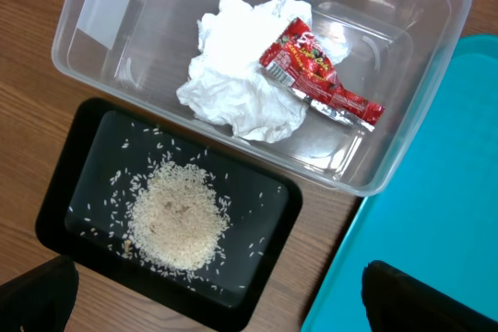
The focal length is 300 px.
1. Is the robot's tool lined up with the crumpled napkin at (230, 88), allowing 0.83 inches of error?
yes
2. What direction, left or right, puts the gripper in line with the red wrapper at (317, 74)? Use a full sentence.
Compared with the jaws, the red wrapper at (317, 74) is off to the right.
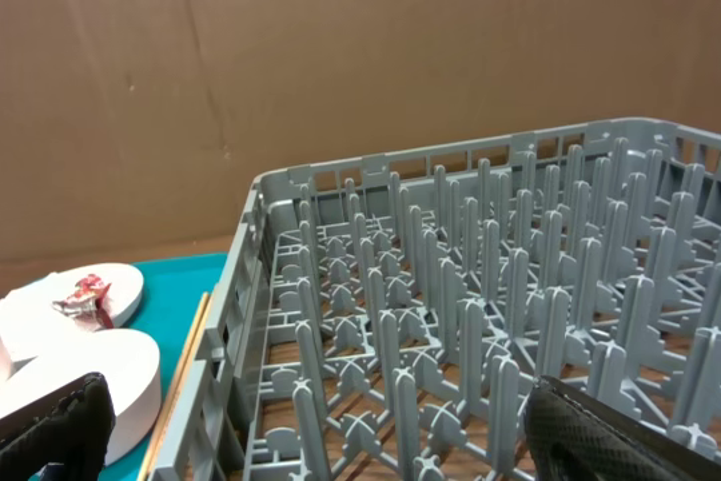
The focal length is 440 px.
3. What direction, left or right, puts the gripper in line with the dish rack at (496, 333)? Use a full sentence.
Compared with the jaws, the dish rack at (496, 333) is off to the right.
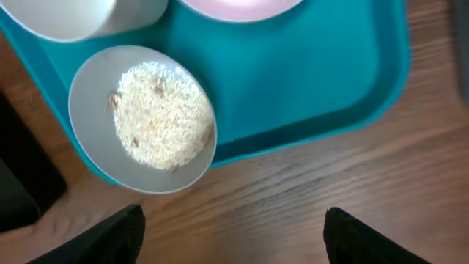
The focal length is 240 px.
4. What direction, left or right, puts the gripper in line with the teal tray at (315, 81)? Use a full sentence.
Compared with the jaws, the teal tray is off to the right.
